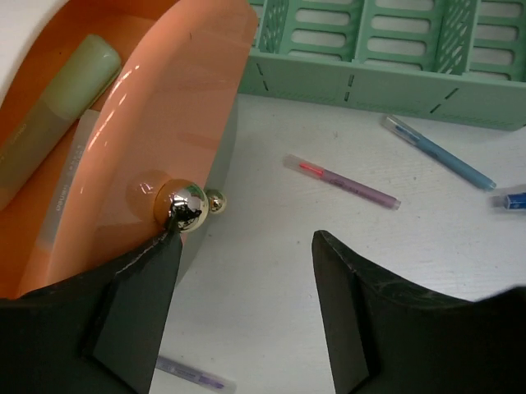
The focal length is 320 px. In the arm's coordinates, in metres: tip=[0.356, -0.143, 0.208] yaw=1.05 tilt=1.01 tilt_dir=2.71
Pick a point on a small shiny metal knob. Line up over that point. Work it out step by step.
Small shiny metal knob: at (184, 205)
Going straight down, the gripper lands at: (279, 237)
Error right in the image ≈ -0.019 m
Error up in the image ≈ 0.012 m
Image right, in the arm's axes = (cos(yaw), sin(yaw)) = (cos(1.05), sin(1.05)) = (0.498, 0.867)
Image up, in the arm's axes = (-sin(yaw), cos(yaw)) = (-0.867, 0.498)
Move = error right * image right + error up * image up = -0.019 * (0.498, 0.867) + 0.012 * (-0.867, 0.498) = (-0.020, -0.010) m
Goal = tip + move = (0.356, -0.143) + (-0.020, -0.010) = (0.336, -0.153) m
Length of the move = sqrt((-0.020)^2 + (-0.010)^2) = 0.022 m
Already lined up (within 0.02 m)? 0.022 >= 0.02, so no
